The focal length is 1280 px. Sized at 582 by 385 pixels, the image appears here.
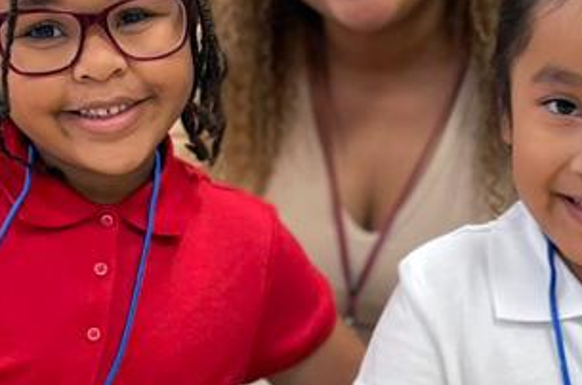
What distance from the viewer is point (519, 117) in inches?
38.3

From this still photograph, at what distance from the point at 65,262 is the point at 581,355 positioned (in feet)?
1.37

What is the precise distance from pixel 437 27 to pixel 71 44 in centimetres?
68

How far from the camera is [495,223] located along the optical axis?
42.1 inches

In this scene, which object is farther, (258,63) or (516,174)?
(258,63)

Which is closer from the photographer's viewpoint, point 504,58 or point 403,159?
point 504,58

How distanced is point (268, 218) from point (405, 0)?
16.8 inches

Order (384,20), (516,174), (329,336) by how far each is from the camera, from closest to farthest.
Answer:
(516,174)
(329,336)
(384,20)

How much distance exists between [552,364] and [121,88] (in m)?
0.40

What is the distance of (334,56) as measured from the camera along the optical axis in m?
1.59

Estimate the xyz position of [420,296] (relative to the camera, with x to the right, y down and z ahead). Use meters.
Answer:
(0.11, 0.08, 1.03)

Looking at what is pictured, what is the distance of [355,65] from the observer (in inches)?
61.8

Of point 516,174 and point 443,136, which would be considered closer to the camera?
point 516,174

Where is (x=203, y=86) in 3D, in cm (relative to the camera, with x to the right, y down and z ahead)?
(-8, -9, 110)

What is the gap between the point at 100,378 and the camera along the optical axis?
3.39 ft

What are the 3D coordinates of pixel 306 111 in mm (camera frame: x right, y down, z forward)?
(19, -98, 1542)

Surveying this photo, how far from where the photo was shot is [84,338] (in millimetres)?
1028

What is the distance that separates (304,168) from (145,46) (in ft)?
1.74

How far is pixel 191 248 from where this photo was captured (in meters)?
1.08

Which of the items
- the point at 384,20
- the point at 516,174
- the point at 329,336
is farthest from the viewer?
the point at 384,20

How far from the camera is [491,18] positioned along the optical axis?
1.51 meters

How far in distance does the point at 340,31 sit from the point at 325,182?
0.20 meters

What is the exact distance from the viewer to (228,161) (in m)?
1.53
